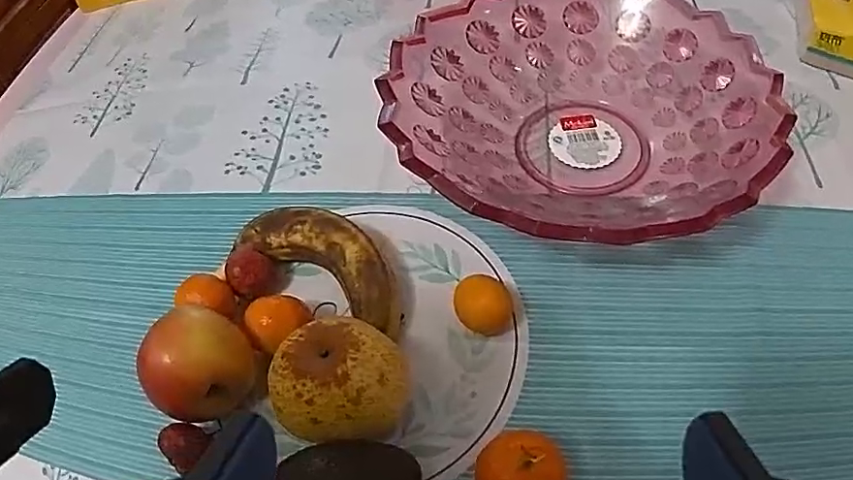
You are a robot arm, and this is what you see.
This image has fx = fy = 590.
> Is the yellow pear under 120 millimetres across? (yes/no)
Yes
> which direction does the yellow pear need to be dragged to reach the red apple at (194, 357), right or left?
Left
